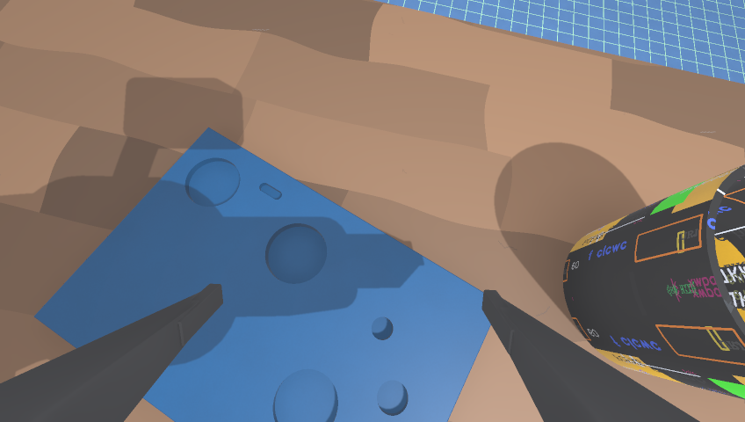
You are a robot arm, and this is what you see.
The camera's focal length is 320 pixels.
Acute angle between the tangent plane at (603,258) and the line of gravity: 3 degrees
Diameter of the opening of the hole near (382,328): 1 cm
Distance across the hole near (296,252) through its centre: 3 cm
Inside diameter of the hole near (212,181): 3 cm
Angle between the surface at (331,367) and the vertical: 90 degrees
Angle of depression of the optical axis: 71 degrees
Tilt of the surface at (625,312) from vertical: 3 degrees
